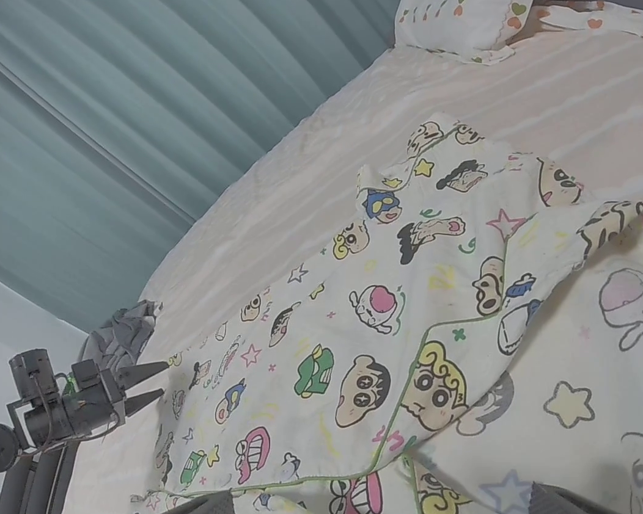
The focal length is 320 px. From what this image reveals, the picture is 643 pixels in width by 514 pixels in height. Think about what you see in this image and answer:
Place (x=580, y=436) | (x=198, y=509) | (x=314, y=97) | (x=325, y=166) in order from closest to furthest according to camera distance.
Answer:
(x=198, y=509)
(x=580, y=436)
(x=325, y=166)
(x=314, y=97)

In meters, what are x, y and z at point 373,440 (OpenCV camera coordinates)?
(0.029, 0.106, 0.161)

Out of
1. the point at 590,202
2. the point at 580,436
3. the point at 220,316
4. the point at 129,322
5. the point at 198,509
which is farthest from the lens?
the point at 129,322

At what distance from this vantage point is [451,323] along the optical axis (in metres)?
0.169

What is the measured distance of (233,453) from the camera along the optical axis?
24.3cm

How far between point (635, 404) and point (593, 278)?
66 millimetres

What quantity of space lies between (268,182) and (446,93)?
0.508 meters

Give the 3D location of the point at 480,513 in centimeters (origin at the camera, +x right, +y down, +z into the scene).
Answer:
(6.7, 10.8, 9.5)

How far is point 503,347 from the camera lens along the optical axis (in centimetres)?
13.7

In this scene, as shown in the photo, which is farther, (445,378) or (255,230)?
(255,230)

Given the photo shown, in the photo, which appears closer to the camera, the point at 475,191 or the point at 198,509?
the point at 198,509

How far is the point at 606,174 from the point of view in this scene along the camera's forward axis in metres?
0.175

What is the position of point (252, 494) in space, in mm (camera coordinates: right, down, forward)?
(-55, 163, 182)

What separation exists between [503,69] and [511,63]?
17 millimetres

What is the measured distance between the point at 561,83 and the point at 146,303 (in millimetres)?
1085

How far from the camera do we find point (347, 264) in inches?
11.63

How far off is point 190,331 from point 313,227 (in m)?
0.312

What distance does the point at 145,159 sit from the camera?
1.586 metres

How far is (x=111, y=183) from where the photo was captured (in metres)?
1.641

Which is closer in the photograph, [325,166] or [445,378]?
[445,378]

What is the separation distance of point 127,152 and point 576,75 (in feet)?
6.031

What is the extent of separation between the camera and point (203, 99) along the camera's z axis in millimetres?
1432

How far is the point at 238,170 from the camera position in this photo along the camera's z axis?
1.640 metres
